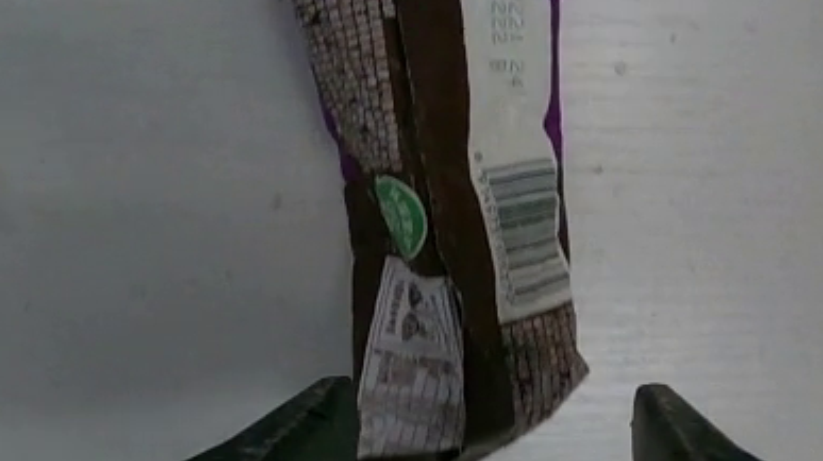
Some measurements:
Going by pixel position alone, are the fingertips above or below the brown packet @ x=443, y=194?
below

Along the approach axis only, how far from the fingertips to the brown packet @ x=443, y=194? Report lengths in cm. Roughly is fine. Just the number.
4

